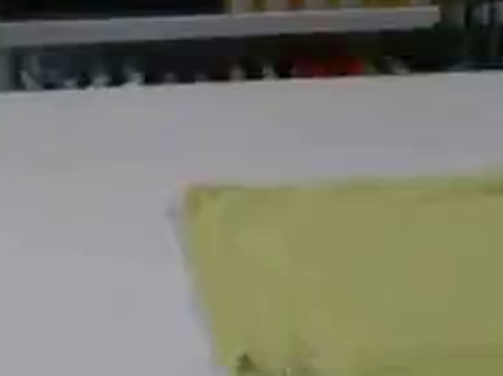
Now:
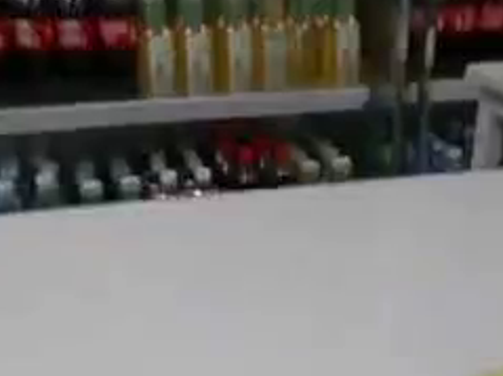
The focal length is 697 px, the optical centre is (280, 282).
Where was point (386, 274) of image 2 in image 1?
[390, 142]
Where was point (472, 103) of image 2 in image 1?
out of view
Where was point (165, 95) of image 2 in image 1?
[245, 10]
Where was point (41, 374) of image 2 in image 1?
[100, 191]
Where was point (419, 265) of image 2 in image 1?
[421, 137]
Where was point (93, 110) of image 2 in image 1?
[178, 22]
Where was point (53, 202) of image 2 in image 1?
hidden
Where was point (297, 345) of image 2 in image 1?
[300, 183]
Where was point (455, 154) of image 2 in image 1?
out of view
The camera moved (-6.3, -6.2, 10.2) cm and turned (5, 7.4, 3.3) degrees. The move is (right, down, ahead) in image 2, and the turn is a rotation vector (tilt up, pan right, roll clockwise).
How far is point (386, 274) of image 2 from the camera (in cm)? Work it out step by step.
Match in image 1: (390, 142)
Lens distortion: small
Corrected for the turn = (390, 142) rotated by (-5, -7.4, -3.3) degrees = (292, 202)
Parallax in x = 292 - 386 = -94 px
Pixels from centre = 292 - 280 = 12 px
Depth = (focal length * move right - pixels from centre * move ahead) / parallax = (697 * (-6.3) - 12 * 10.2) / (-94) = (-4391.1 - 122.4) / (-94) = -4513.5 / (-94) = 48.0 cm
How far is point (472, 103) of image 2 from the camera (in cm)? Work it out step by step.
Match in image 1: out of view, so can't triangulate
Estimated depth ~ 153.9 cm
